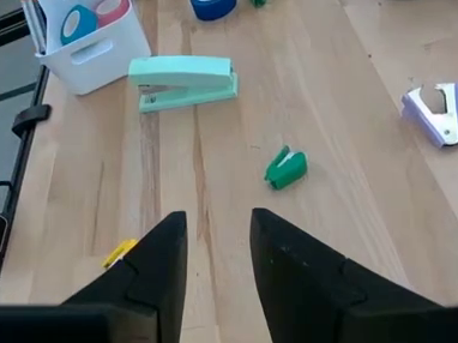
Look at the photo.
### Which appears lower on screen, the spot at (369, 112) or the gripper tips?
the gripper tips

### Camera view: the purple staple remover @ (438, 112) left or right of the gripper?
right

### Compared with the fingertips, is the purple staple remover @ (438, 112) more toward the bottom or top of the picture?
top

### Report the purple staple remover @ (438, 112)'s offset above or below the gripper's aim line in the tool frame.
down: 2.1 cm

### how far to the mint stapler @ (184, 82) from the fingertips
32.7 cm

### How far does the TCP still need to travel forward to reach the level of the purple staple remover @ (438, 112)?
21.9 cm

